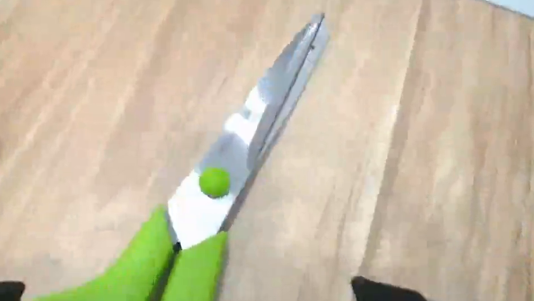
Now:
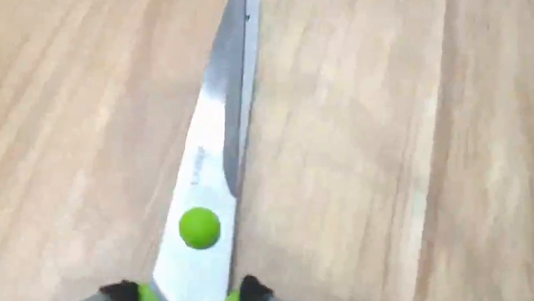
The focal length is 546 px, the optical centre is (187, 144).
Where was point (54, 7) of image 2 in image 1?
[87, 19]
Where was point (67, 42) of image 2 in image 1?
[96, 47]
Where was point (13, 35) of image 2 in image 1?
[52, 40]
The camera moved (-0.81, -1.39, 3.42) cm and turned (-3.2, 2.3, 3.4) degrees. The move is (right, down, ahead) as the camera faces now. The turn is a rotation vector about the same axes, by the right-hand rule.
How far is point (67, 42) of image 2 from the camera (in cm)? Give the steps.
In image 1: (96, 47)
Lens distortion: small
With the camera's turn undone = (96, 47) rotated by (3.2, -2.3, -3.4) degrees = (66, 21)
Parallax in y = 21 - 42 = -21 px
Pixels from centre = 21 - 144 = -123 px
Depth = (focal length * move down - pixels from centre * move ahead) / parallax = (546 * (-1.39) - (-123) * 3.42) / (-21) = (-758.94 - (-420.66)) / (-21) = -338.28 / (-21) = 16.1 cm
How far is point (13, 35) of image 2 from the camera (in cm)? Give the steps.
In image 1: (52, 40)
Lens distortion: small
With the camera's turn undone = (52, 40) rotated by (3.2, -2.3, -3.4) degrees = (20, 16)
Parallax in y = 16 - 35 = -19 px
Pixels from centre = 16 - 144 = -128 px
Depth = (focal length * move down - pixels from centre * move ahead) / parallax = (546 * (-1.39) - (-128) * 3.42) / (-19) = (-758.94 - (-437.76)) / (-19) = -321.18 / (-19) = 16.9 cm
